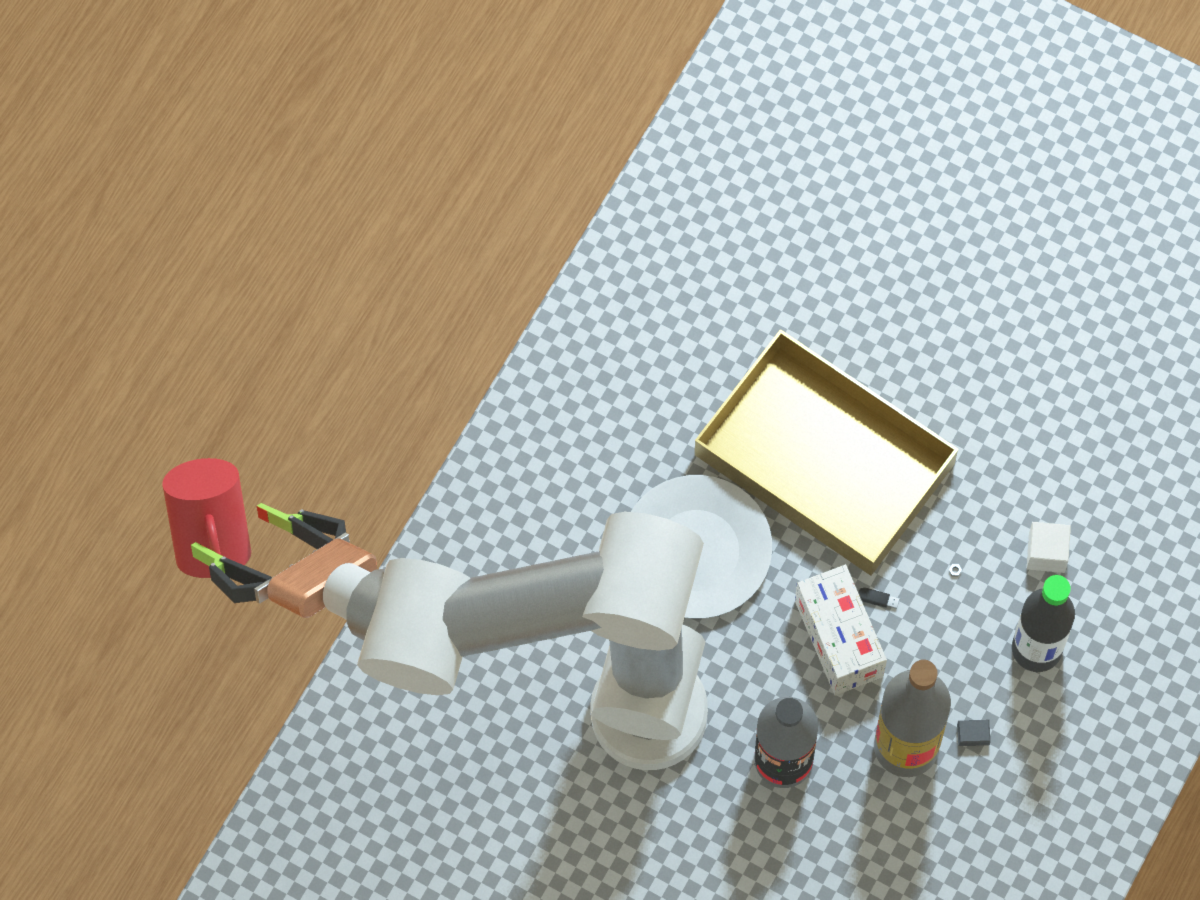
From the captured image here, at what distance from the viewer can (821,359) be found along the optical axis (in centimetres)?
428.8

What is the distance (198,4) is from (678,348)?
139.3 cm

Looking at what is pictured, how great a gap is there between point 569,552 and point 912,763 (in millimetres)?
486

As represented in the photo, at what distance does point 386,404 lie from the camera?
204.66 inches

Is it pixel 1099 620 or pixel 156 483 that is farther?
pixel 156 483

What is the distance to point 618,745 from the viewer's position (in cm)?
414.9

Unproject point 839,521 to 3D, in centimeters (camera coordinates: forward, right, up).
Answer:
(427.0, 28.5, -8.5)

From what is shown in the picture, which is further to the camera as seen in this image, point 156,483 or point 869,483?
point 156,483

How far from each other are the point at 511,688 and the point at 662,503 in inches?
11.28

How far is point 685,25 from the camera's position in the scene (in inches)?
212.47

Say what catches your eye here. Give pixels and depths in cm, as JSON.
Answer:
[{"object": "bottle", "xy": [1044, 626], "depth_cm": 406.1}, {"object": "cube", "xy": [1048, 547], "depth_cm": 421.0}]

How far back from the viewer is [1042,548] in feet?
13.81

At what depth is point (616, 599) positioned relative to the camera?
12.026ft

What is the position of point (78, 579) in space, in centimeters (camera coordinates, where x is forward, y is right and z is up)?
(511.6, -74.3, -18.4)

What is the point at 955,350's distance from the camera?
4.34 meters

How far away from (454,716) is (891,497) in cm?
58.2

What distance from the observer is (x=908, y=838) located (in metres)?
4.14
